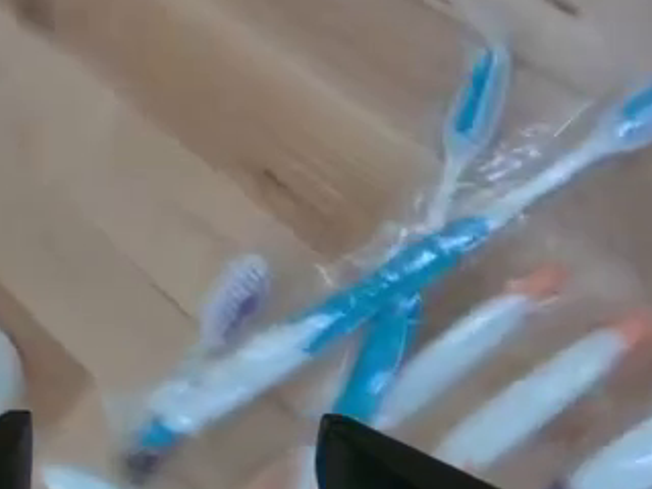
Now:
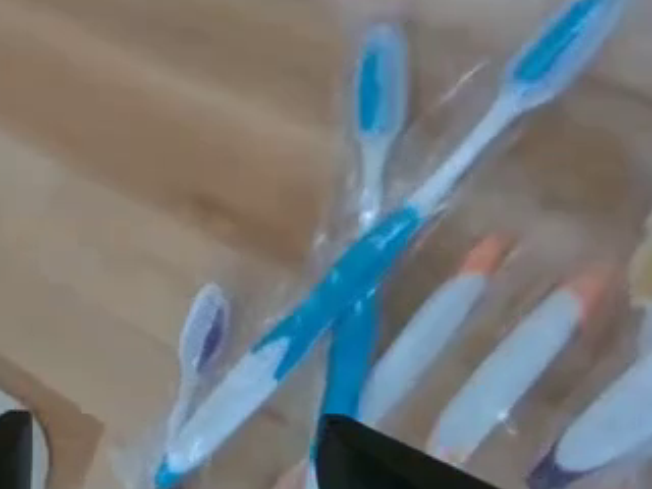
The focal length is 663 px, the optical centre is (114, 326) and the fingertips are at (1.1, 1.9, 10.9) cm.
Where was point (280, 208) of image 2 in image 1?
[346, 198]
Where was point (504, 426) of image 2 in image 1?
[517, 451]
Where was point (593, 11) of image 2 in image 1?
out of view
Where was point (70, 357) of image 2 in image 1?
[77, 297]
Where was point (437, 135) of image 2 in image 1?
[521, 158]
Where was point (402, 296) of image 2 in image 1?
[445, 305]
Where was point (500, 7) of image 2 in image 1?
[613, 56]
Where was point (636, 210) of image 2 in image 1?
out of view
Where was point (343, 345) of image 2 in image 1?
[378, 338]
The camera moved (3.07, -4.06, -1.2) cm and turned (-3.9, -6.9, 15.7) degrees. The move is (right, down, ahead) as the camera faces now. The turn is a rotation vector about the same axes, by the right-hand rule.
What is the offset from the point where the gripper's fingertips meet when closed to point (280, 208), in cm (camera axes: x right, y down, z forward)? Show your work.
In image 1: (346, 198)
Lens distortion: small
Without the rotation = (346, 198) rotated by (3.9, 6.9, -15.7) degrees = (391, 70)
Disparity in y = 70 − 208 = -138 px
Pixels from centre = 70 − 326 = -256 px
Depth = (focal length × move down − pixels from centre × move ahead) ÷ disparity = (663 × (-4.06) − (-256) × (-1.2)) ÷ (-138) = (-2691.78 − 307.2) ÷ (-138) = -2998.98 ÷ (-138) = 21.7 cm
Right of the camera = (x − centre x) × depth ÷ focal length = (280 − 114) × 21.7 ÷ 663 = 5.4 cm
Down from the camera = (y − centre y) × depth ÷ focal length = (208 − 326) × 21.7 ÷ 663 = -3.9 cm
From the fingertips = (right, down, depth) − fingertips = (5.4, -3.9, 21.7) − (1.1, 1.9, 10.9) = (4.3, -5.8, 10.8) cm
Between the fingers? no
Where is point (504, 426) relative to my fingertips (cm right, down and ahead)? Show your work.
In image 1: (517, 451)
Lens distortion: small
Without the rotation = (517, 451) rotated by (3.9, 6.9, -15.7) degrees = (647, 280)
Disparity in y = 280 − 426 = -146 px
Pixels from centre = 280 − 326 = -46 px
Depth = (focal length × move down − pixels from centre × move ahead) ÷ disparity = (663 × (-4.06) − (-46) × (-1.2)) ÷ (-146) = (-2691.78 − 55.2) ÷ (-146) = -2746.98 ÷ (-146) = 18.8 cm
Right of the camera ≈ 11.2 cm
Down from the camera ≈ 2.9 cm
From the fingertips = (right, down, depth) − fingertips = (11.2, 2.9, 18.8) − (1.1, 1.9, 10.9) = (10.1, 1.0, 7.9) cm
Between the fingers? no
